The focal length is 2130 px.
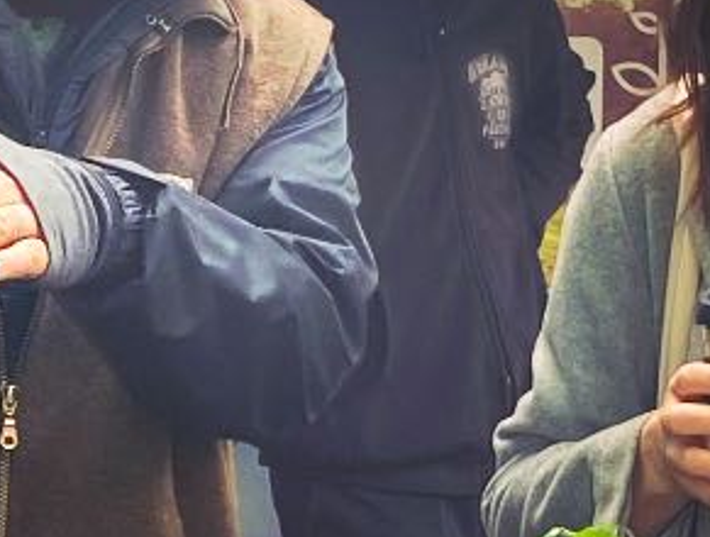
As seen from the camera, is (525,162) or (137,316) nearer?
(137,316)

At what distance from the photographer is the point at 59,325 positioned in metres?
2.01

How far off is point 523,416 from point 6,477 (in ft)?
1.62

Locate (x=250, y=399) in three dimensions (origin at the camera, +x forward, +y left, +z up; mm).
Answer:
(2138, 105, -130)

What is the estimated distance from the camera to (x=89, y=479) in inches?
80.8

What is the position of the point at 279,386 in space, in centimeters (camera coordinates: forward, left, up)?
(218, 8, -12)

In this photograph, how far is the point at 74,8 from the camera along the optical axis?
2.09 metres

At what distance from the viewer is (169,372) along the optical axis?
6.73ft

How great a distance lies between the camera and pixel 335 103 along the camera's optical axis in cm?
231

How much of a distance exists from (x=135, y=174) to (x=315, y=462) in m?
0.65

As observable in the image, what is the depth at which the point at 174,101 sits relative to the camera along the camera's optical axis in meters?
2.08

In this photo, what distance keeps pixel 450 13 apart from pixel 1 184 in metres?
0.83

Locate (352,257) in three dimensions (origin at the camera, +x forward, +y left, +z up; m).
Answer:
(2.26, 0.00, 0.01)

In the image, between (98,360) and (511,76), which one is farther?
(511,76)

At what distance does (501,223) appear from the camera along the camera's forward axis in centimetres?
252

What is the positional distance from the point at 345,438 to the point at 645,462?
0.76 m

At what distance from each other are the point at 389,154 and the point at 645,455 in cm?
73

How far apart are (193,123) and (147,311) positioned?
0.21 meters

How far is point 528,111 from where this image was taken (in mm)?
2527

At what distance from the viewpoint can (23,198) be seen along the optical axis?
1856 mm

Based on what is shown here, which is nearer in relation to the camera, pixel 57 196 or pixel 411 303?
pixel 57 196
